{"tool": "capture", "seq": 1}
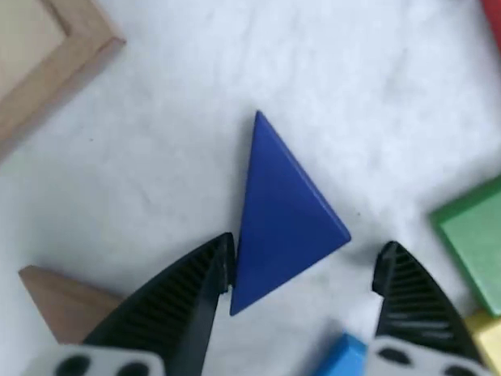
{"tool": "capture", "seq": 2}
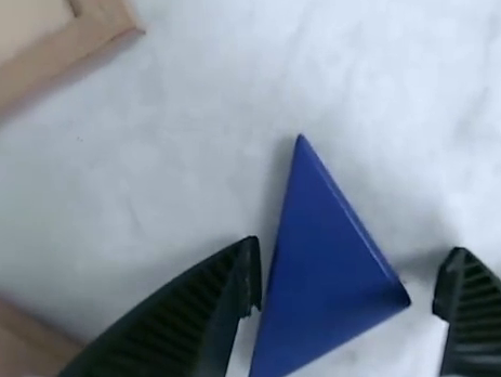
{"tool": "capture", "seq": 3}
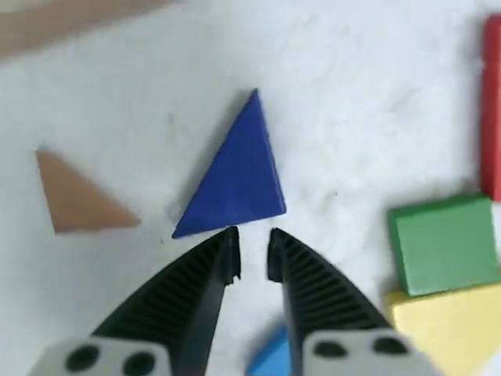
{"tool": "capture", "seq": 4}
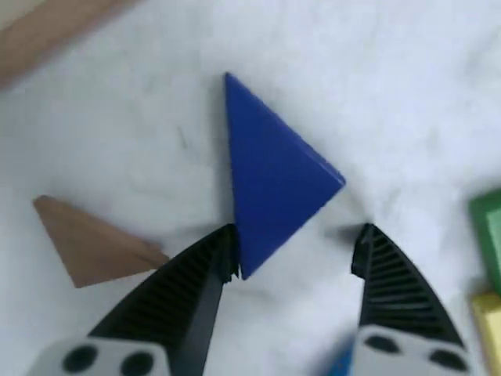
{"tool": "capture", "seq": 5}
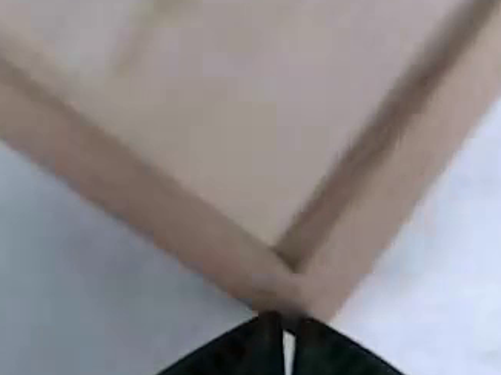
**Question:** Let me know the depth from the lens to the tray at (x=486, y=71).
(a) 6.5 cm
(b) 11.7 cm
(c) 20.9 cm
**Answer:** b

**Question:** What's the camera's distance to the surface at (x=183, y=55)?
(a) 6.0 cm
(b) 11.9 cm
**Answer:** b

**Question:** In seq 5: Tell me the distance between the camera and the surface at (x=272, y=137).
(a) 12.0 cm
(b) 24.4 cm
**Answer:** a

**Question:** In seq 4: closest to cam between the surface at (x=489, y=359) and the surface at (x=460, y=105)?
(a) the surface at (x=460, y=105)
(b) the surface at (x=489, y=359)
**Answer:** a

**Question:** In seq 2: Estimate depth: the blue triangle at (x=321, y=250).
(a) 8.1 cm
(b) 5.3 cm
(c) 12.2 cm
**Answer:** c

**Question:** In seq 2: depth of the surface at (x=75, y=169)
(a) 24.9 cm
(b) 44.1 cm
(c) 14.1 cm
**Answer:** c

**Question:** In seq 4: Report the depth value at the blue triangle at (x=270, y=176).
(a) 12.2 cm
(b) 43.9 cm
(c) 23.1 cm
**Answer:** a

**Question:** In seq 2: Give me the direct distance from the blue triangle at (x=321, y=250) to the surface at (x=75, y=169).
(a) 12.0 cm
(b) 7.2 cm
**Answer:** b

